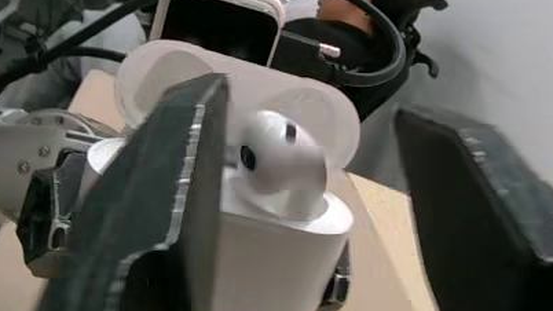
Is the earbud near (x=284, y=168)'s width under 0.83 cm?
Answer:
No.
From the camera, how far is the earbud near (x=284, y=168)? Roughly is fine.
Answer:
5 in.
